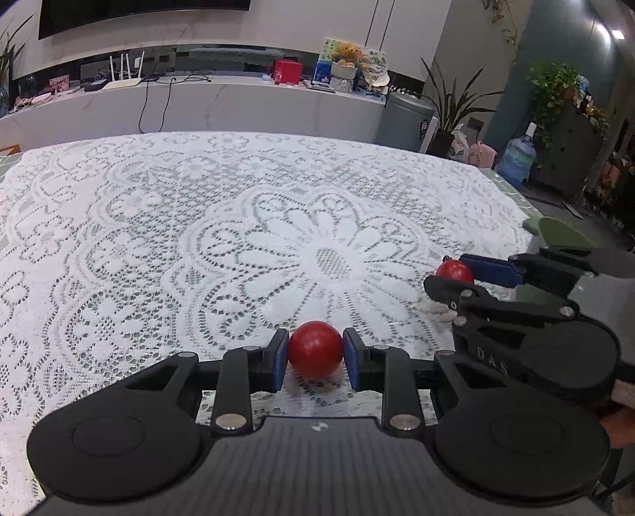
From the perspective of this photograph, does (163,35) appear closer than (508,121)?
Yes

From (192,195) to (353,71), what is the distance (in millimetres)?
1543

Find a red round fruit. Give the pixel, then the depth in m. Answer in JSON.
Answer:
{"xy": [315, 349], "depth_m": 0.139}

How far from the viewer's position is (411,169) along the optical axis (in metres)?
0.450

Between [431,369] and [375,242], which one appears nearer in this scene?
[431,369]

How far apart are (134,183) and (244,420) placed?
1.004 feet

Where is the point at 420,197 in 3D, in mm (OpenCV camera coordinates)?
(139, -93, 380)

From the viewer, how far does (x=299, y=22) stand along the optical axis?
1207 millimetres

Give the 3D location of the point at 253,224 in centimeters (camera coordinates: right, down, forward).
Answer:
(-5.9, -3.7, 26.1)

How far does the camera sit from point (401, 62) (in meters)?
1.502

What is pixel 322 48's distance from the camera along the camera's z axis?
135.2 cm

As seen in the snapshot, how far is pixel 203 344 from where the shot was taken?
0.167 m

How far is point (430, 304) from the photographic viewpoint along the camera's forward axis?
0.768 ft

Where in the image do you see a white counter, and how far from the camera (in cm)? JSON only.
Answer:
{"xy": [198, 103], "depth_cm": 118.2}

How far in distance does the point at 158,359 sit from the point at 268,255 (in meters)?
0.118

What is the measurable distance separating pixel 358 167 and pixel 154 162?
276 millimetres

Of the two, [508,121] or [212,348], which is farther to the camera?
[508,121]

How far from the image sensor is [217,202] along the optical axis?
0.274 metres

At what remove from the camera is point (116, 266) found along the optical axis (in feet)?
0.619

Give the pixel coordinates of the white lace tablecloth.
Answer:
(198, 238)
